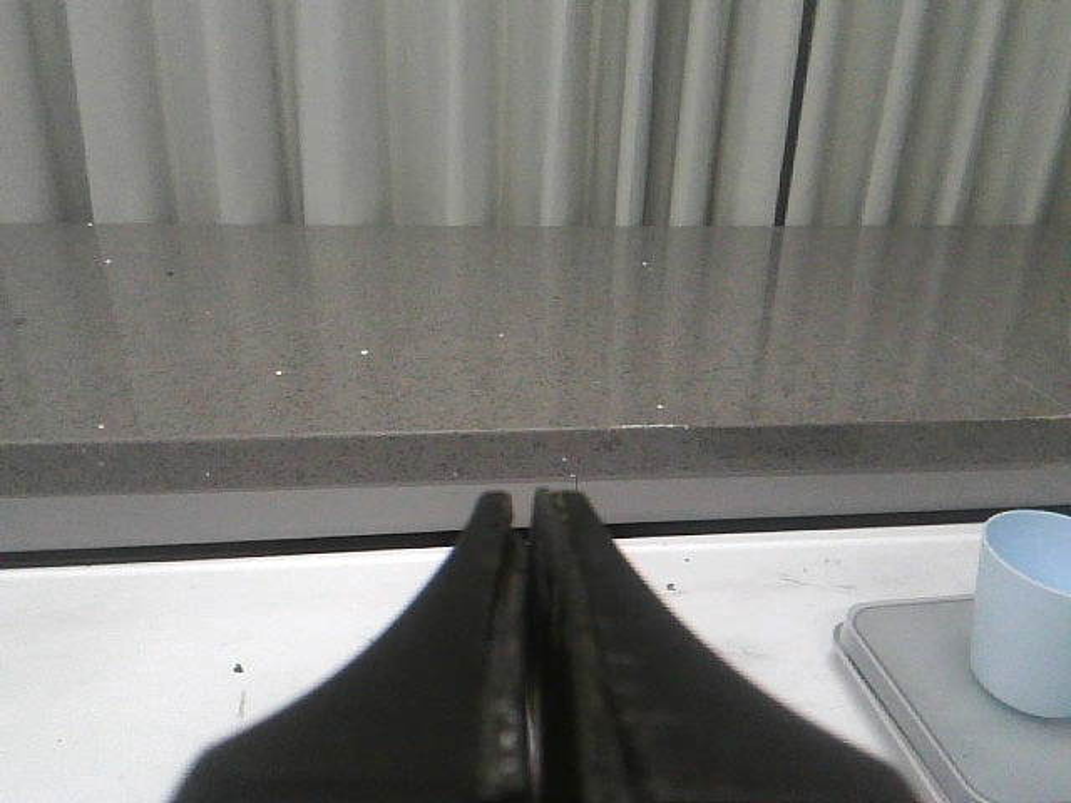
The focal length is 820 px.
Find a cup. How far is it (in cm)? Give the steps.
Position in the image: (1021, 628)
Endpoints: (1020, 511), (1020, 710)
Size in the image = 710 - 511 = 199 px
Actual size ≈ 9.9 cm
Distance = focal length · actual size / size in the image = 820 · 9.9 / 199 = 40.8 cm
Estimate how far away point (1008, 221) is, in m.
1.33
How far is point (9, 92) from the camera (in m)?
1.07
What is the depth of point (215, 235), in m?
1.09
